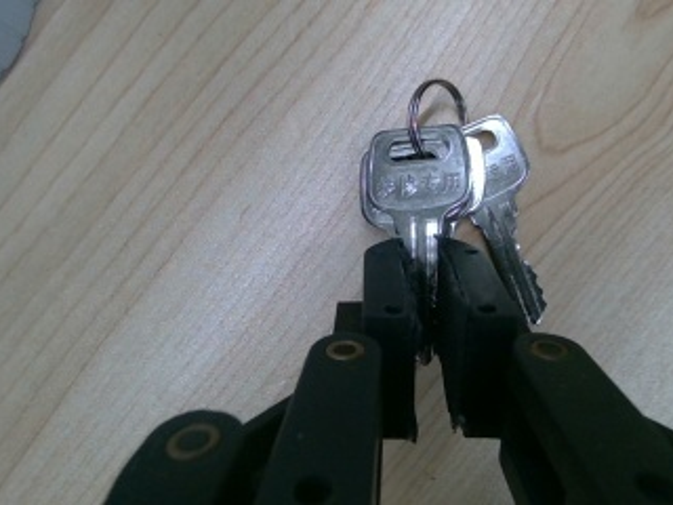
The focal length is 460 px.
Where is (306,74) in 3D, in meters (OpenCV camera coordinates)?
(-0.007, -0.045, 0.116)

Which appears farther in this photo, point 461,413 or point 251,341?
point 251,341

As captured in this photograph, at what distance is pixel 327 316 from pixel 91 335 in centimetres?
6.0

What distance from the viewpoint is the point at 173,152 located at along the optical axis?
119 mm

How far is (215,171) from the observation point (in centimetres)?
11.7

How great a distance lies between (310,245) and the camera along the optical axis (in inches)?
4.51

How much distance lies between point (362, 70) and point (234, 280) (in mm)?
62

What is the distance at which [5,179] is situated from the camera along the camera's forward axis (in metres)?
0.12

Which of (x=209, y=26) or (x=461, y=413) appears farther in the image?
(x=209, y=26)

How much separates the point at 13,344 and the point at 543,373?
126 millimetres

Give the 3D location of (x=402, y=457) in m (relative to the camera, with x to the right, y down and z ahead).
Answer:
(0.016, 0.050, 0.111)

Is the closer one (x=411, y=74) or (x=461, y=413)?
(x=461, y=413)

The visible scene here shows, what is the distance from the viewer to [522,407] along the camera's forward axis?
6.5 centimetres

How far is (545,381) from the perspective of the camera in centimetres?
6.2

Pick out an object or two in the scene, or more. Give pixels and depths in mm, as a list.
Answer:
- pale wooden worktop (139, 211): 119 mm

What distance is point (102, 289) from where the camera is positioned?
0.12 m

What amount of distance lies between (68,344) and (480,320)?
0.339 feet

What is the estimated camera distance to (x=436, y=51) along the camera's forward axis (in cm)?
11.2
